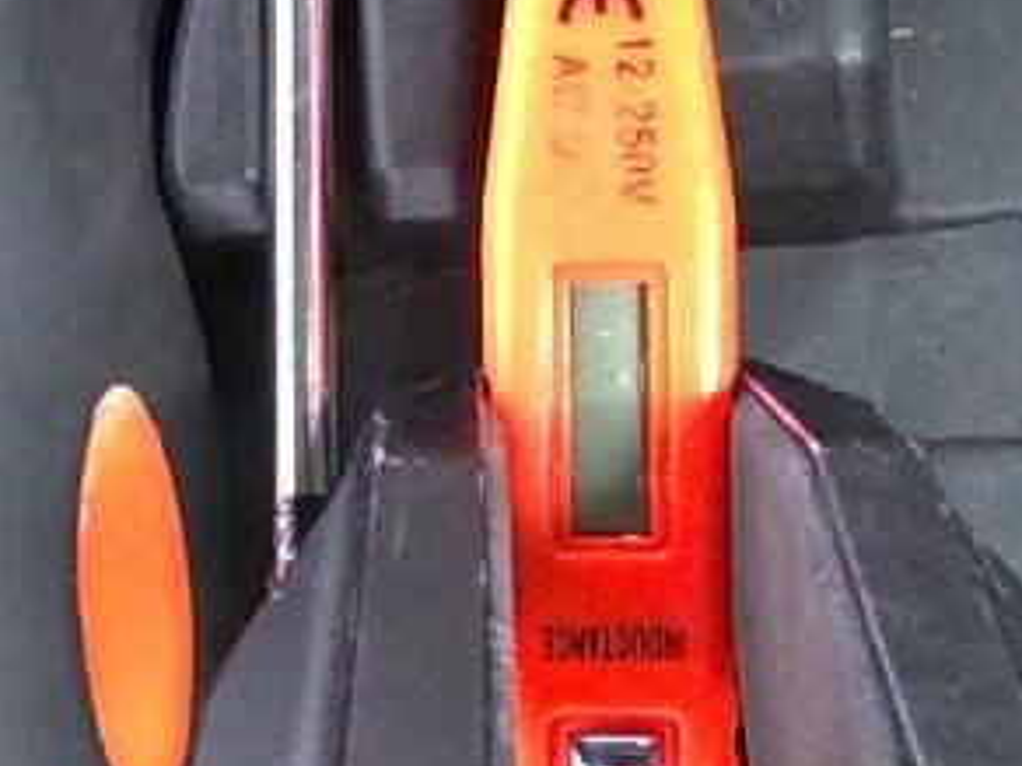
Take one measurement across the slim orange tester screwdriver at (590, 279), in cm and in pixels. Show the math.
Real size ≈ 1.7 cm
Edge pixels: (484, 280), (736, 279)
Apparent size = √((736 − 484)² + (280 − 279)²) = 252 px
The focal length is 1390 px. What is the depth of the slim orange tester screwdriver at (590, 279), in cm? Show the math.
Depth = focal length × real size / apparent size = 1390 × 1.7 / 252 = 9.4 cm
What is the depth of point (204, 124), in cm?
10.6
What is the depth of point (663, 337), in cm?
9.1
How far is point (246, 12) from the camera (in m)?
0.107
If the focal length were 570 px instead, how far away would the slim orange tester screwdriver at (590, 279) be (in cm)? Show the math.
Depth = focal length × real size / apparent size = 570 × 1.7 / 252 = 3.8 cm
